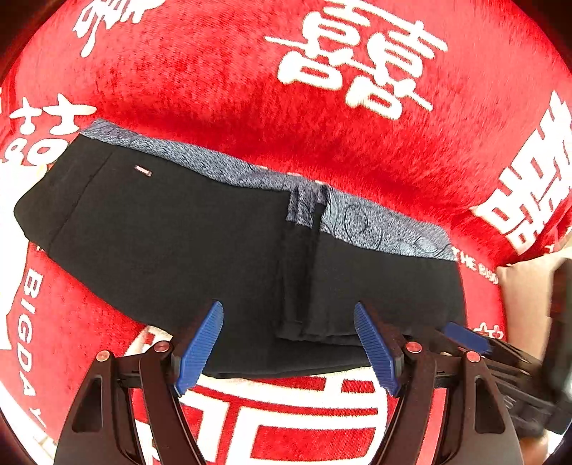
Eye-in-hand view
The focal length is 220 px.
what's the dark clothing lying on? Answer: red fabric with white characters
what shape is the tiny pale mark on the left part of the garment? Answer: it's a small, thin rectangle.
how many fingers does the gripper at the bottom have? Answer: two
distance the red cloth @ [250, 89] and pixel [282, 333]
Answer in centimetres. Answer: 26.9
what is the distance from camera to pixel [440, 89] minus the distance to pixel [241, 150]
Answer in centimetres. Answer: -13.6
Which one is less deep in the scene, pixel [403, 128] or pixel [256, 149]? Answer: pixel [403, 128]
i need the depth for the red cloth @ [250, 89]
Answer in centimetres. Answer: 21.5
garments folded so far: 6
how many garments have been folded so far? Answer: 6 garments have been folded so far.
